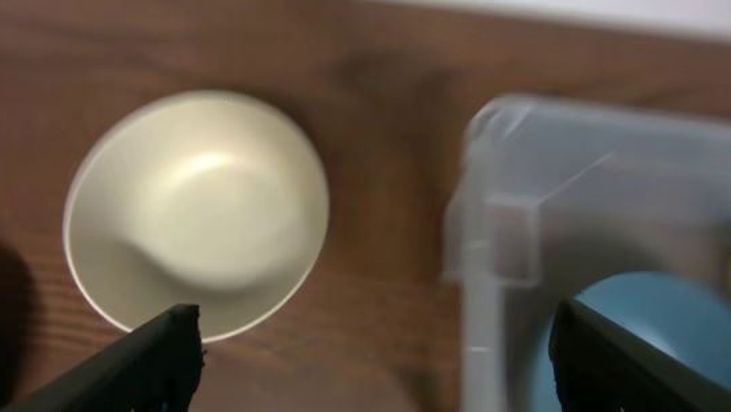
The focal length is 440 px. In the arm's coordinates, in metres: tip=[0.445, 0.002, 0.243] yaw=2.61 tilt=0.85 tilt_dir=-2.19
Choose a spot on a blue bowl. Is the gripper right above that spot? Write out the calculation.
Blue bowl: at (669, 311)
Where the gripper would land: (331, 343)
Gap right in the picture ≈ 0.217 m
Gap up in the picture ≈ 0.020 m
Picture right, in the arm's axes = (cos(yaw), sin(yaw)) = (cos(2.61), sin(2.61)) = (-0.862, 0.507)
Picture up, in the arm's axes = (-sin(yaw), cos(yaw)) = (-0.507, -0.862)
Move = gap right × picture right + gap up × picture up = 0.217 × (-0.862, 0.507) + 0.020 × (-0.507, -0.862) = (-0.197, 0.093) m
New position = tip + move = (0.445, 0.002) + (-0.197, 0.093) = (0.248, 0.095) m
Length of the move = √((-0.197)² + 0.093²) = 0.218 m
Lined up (within 0.02 m)? 0.218 ≥ 0.02, so no
